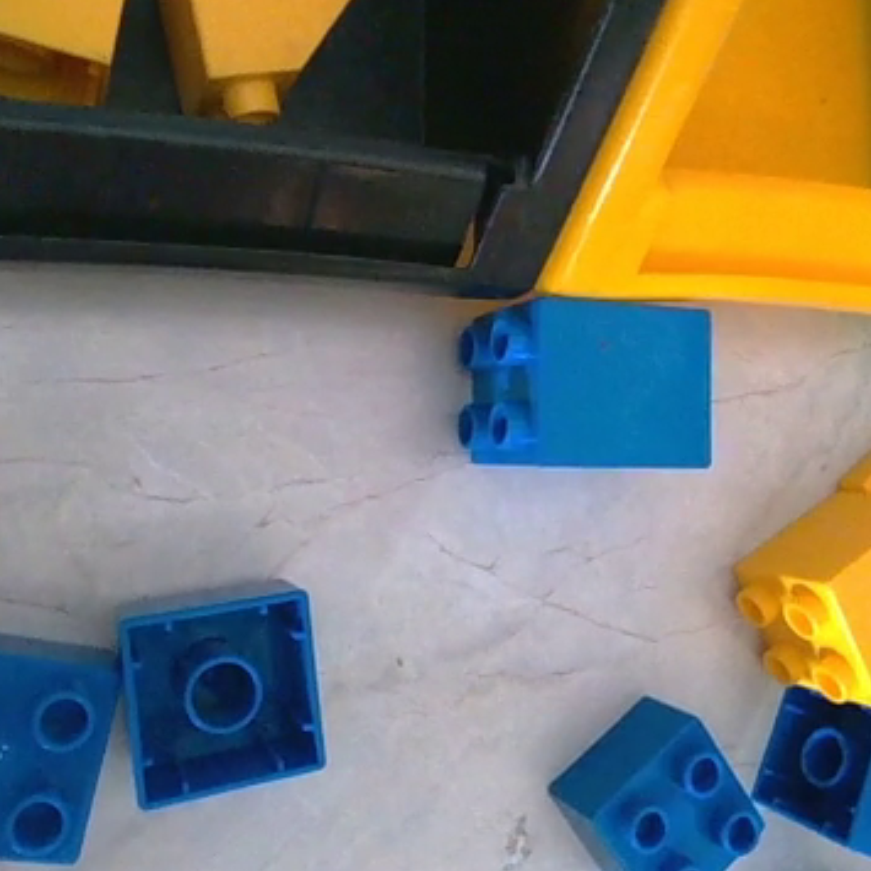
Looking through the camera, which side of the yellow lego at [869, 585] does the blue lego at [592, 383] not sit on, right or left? right
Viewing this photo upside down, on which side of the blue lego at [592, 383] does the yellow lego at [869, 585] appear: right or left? left
